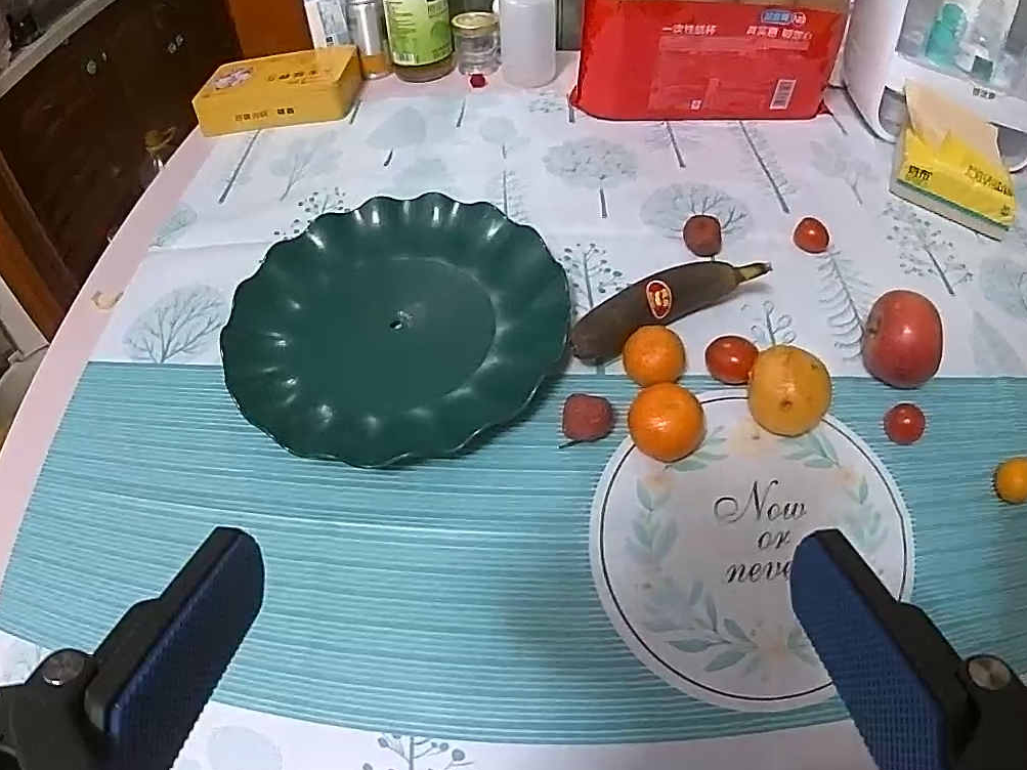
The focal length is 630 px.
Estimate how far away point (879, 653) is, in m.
0.076
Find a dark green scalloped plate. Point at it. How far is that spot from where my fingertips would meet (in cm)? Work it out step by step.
Where the fingertips would meet: at (519, 520), depth ≈ 13.1 cm
Dark green scalloped plate: at (389, 334), depth ≈ 42.9 cm
Forward = object depth − fingertip depth = 42.9 − 13.1 = 29.8 cm
Right of the fingertips ≈ -9.0 cm
Down from the fingertips ≈ -5.0 cm
Distance = √(forward² + right² + down²) = √(29.8² + (-9.0)² + (-5.0)²) = 31.5 cm
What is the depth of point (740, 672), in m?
0.287
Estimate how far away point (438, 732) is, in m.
0.273
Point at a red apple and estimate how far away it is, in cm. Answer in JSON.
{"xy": [901, 330], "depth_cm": 36.0}
